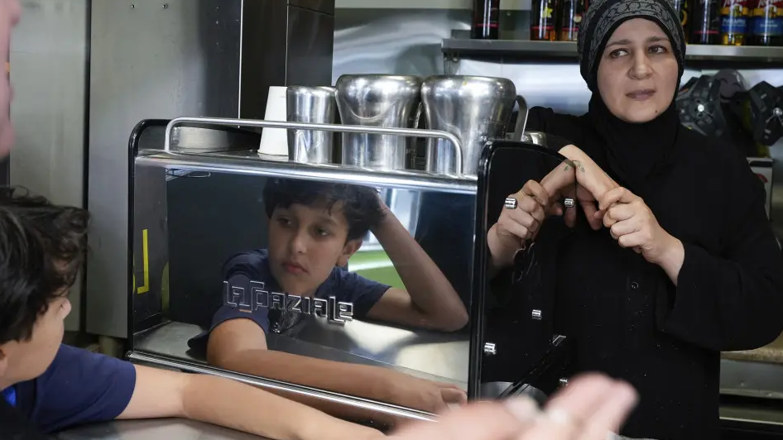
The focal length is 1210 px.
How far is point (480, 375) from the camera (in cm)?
176.2
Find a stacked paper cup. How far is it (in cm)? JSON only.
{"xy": [276, 114], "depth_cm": 211.9}
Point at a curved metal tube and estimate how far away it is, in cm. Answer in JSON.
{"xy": [313, 126], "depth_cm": 185.3}
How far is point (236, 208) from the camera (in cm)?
191.9
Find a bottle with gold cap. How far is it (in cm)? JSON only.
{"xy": [770, 2], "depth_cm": 342.5}
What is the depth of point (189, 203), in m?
1.967
